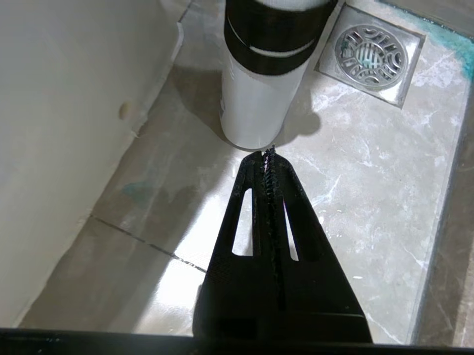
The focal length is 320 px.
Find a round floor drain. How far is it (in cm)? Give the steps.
Position in the image: (368, 50)
Edge pixels: (338, 40), (402, 72)
Span in the image = √((402 - 338)² + (72 - 40)²) = 72 px
Real span ≈ 8.5 cm
Depth = focal length × real span / span in the image = 320 × 8.5 / 72 = 37.8 cm
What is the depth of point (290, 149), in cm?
33.6
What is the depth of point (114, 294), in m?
0.284
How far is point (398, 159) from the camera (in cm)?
33.9
